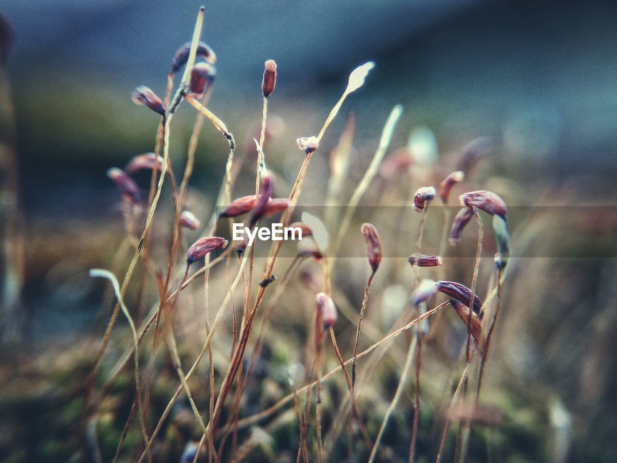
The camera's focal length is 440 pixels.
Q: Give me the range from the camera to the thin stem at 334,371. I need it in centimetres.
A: 1.9
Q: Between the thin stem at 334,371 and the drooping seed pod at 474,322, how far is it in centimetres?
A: 0.6
